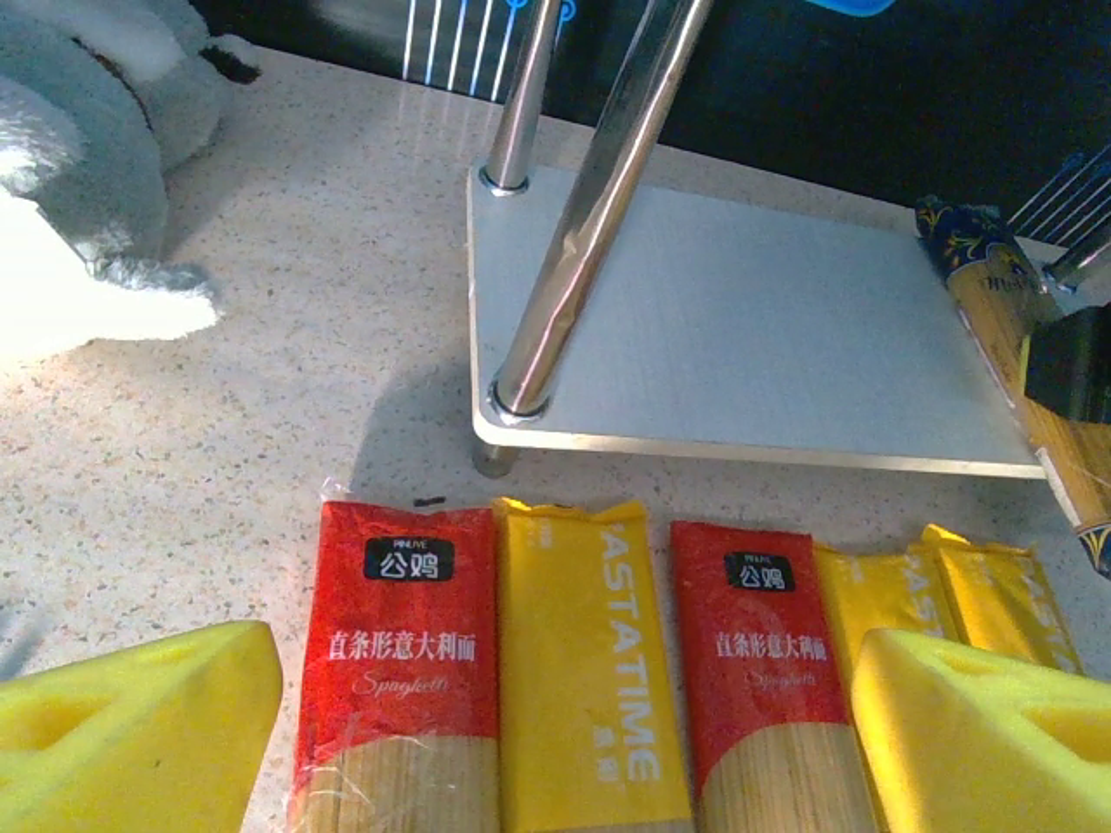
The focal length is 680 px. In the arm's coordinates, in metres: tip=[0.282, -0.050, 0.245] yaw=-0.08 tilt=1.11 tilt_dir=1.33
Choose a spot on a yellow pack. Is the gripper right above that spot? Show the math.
Yellow pack: at (592, 759)
Going straight down, the gripper lands at: (400, 803)
Offset right in the image ≈ 0.079 m
Offset up in the image ≈ 0.019 m
Image right, in the arm's axes = (cos(yaw), sin(yaw)) = (cos(-0.08), sin(-0.08)) = (0.997, -0.080)
Image up, in the arm's axes = (-sin(yaw), cos(yaw)) = (0.080, 0.997)
Move = offset right · image right + offset up · image up = 0.079 · (0.997, -0.080) + 0.019 · (0.080, 0.997) = (0.080, 0.013) m
Target = tip + move = (0.282, -0.050) + (0.080, 0.013) = (0.362, -0.037) m
Length of the move = √(0.080² + 0.013²) = 0.081 m
Lined up (within 0.02 m)? 0.081 ≥ 0.02, so no
